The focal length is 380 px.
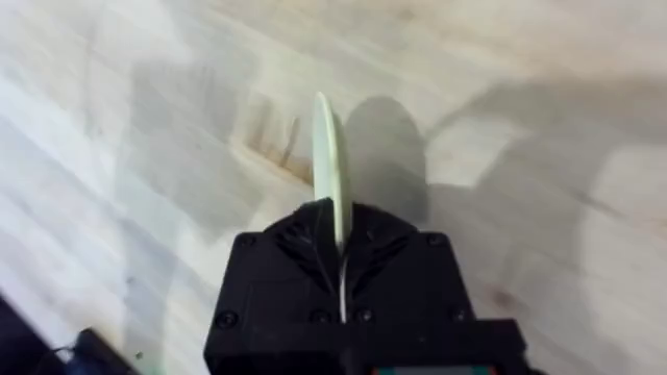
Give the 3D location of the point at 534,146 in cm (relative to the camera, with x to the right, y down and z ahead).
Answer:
(12.7, -2.3, 24.7)

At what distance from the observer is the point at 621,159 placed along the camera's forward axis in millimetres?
229

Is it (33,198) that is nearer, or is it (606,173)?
(606,173)

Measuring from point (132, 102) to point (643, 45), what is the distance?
41.8 cm

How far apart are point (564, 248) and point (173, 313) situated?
14.20 inches

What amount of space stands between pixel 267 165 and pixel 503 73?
0.642ft

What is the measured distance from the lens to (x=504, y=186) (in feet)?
0.84

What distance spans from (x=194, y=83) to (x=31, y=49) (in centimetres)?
25.0

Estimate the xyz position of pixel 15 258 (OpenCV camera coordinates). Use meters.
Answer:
(-0.422, 0.101, 0.497)

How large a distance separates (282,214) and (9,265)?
1.425 feet

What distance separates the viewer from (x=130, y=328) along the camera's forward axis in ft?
1.38

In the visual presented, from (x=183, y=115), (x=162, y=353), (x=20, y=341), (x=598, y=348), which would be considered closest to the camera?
(x=598, y=348)

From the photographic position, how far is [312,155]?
0.31m

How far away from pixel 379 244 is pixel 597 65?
178 millimetres

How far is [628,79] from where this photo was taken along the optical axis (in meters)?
0.22

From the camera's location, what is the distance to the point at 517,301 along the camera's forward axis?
263mm

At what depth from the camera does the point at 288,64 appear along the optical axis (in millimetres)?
311

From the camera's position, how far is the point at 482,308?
0.27 meters

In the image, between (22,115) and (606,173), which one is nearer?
(606,173)

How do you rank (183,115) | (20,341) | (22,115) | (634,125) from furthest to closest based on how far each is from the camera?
(20,341) > (22,115) > (183,115) > (634,125)

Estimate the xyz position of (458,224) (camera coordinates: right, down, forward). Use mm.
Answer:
(86, 30, 272)

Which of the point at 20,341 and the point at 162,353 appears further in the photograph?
the point at 20,341

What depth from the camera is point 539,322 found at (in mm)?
259
